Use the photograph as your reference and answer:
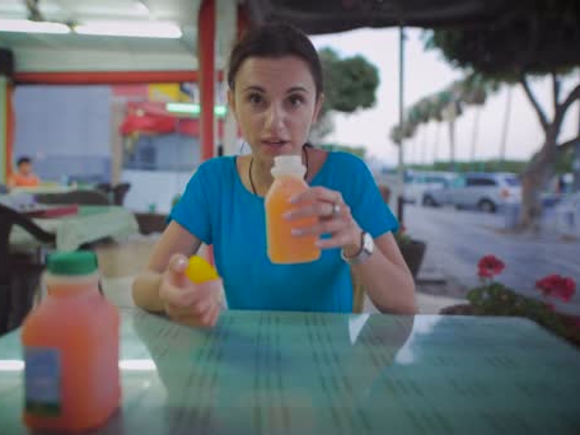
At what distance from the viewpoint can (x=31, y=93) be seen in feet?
43.3

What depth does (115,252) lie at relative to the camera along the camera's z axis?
21.3ft

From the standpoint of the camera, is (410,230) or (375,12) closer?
(375,12)

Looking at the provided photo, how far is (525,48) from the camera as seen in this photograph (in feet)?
22.1

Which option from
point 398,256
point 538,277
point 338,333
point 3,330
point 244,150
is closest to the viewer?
point 338,333

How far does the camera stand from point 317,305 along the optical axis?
51.4 inches

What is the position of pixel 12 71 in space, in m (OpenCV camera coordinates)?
(-5.36, -2.81, 8.83)

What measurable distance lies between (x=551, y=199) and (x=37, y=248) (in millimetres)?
10273

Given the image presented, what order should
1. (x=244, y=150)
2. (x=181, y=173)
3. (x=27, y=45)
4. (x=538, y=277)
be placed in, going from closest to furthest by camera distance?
1. (x=244, y=150)
2. (x=538, y=277)
3. (x=27, y=45)
4. (x=181, y=173)

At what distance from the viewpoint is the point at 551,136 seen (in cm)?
779

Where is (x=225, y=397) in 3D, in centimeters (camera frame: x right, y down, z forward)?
(-9, 26, 67)

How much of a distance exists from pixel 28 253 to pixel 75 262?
3.02 m

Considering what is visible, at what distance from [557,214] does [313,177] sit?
10.2m

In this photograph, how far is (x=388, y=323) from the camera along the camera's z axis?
3.54ft

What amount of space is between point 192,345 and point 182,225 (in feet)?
1.63

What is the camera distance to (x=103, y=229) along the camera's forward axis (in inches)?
120

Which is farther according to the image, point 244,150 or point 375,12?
point 375,12

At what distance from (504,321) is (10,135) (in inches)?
397

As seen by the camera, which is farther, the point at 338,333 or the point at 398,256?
the point at 398,256

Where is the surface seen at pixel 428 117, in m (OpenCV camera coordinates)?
(12.91, -9.37, 44.57)

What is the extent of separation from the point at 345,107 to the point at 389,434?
1723 cm

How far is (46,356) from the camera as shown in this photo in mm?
506

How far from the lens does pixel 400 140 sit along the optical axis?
4338mm
